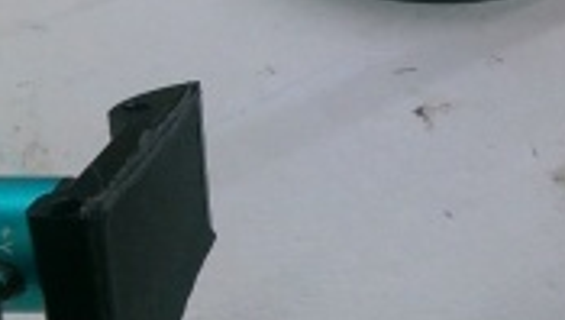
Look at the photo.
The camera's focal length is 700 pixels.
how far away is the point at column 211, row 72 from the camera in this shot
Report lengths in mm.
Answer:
Close to 256 millimeters.
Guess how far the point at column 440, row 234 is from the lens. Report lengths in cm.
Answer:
Roughly 19.6 centimeters from the viewpoint.
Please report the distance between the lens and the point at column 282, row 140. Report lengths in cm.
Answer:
Its depth is about 22.8 centimeters.
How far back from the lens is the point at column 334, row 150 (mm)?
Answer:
Estimated at 222 millimeters.
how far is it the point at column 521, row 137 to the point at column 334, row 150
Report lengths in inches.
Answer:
2.4 inches or so.
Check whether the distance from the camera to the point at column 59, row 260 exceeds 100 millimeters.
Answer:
No.
